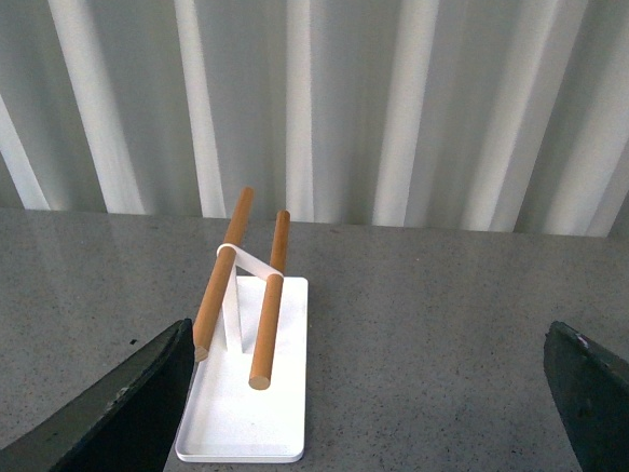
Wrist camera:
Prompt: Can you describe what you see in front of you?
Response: A white stand with two brown rods resting on it sits on a dark grey surface, with a pale grey curtain behind it.

Prompt: Distance from the desktop near (436,350) to the spot at (137,65) in inches? Round it. Write numbers in words.
Response: twenty-one inches

Prompt: How far does the camera sit from the desktop near (436,350) in inches? Round it. Write numbers in words.
Response: eighteen inches

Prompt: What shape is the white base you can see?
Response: A flat rectangle with rounded corners.

Prompt: What is the direct line distance between the spot at (28,284) and the spot at (243,415) in inches? Round it. Write numbers in words.
Response: fourteen inches

Prompt: From this vantage point, how far off is the spot at (171,132) in inches? Round it. Write numbers in words.
Response: twenty-six inches

